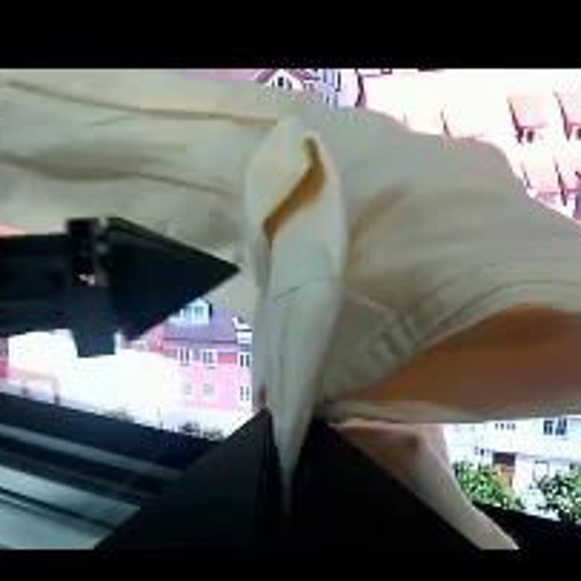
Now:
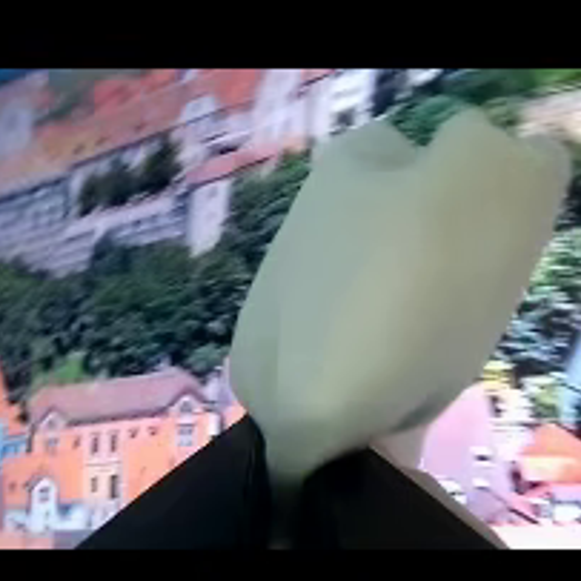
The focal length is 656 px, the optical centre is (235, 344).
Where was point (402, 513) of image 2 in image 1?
on the gripper
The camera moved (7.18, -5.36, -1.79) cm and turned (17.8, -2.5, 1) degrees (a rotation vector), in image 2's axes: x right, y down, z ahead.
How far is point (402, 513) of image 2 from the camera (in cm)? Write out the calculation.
Match in image 1: it moves with the camera, so can't triangulate
Estimated depth ≈ 11.3 cm
